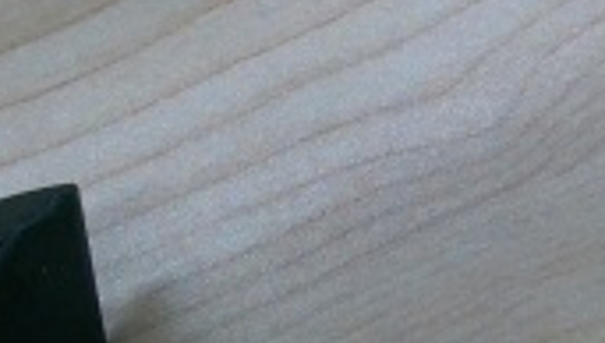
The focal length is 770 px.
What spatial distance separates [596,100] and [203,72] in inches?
2.28

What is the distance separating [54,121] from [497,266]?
66 mm

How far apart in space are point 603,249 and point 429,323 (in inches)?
1.01

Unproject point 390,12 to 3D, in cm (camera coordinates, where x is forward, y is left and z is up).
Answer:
(11.9, -1.4, 2.4)

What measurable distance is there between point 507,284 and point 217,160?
1.73 inches

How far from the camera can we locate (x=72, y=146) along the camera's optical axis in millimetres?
115

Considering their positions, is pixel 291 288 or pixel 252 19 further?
pixel 252 19

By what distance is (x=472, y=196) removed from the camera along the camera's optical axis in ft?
0.342

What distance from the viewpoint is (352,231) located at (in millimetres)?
104

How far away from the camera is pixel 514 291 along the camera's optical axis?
97mm

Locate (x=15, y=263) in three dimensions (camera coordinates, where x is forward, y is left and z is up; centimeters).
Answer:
(7.5, 2.6, -0.9)

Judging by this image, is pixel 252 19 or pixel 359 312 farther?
pixel 252 19

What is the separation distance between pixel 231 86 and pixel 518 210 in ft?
0.149

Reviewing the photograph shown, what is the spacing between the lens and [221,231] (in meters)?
0.107

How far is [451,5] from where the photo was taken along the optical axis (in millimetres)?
119

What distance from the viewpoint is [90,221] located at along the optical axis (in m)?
0.110

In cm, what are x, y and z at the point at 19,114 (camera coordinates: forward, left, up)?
(11.9, 4.0, 0.8)

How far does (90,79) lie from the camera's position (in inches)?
4.73

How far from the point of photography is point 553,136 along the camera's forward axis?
107mm

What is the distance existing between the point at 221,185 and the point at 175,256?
1.2 cm
